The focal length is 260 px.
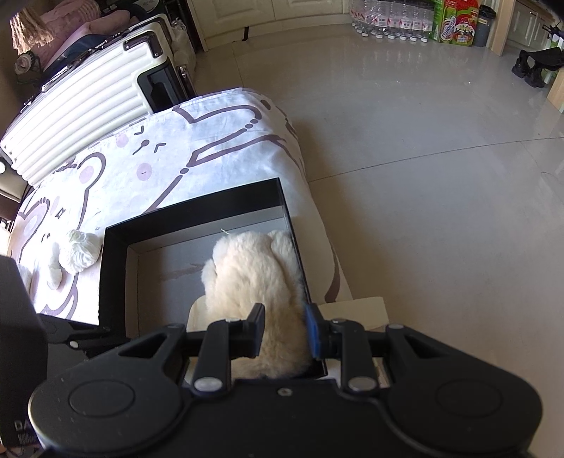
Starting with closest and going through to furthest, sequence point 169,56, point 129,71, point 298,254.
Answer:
point 298,254, point 129,71, point 169,56

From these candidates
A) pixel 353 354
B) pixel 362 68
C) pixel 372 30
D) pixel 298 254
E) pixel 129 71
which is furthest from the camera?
pixel 372 30

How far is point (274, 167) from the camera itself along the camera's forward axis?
1.104 feet

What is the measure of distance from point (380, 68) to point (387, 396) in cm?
99.6

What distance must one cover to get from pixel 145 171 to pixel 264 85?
564mm

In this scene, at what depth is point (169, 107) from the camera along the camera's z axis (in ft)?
1.470

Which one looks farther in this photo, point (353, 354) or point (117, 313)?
point (117, 313)

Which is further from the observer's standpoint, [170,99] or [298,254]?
[170,99]

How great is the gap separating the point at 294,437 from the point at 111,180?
18.83 inches

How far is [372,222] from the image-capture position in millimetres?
477

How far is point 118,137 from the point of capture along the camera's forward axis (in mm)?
419

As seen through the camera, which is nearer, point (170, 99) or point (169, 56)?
point (169, 56)

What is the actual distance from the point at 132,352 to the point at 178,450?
44 millimetres

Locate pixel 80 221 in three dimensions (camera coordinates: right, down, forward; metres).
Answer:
(-0.354, -0.039, 0.347)

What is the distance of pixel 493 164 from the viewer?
50.9cm

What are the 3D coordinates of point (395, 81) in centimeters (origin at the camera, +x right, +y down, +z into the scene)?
(35.5, -53.3, 68.7)

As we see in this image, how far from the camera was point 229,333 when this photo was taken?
3.54 inches

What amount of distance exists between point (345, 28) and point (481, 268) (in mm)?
1231

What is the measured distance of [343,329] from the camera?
0.088 m

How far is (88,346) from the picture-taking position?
5.61 inches

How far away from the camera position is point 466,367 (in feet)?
0.175

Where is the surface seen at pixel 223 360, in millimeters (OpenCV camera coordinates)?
(-18, 32, 66)

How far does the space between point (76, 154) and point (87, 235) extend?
31.3cm
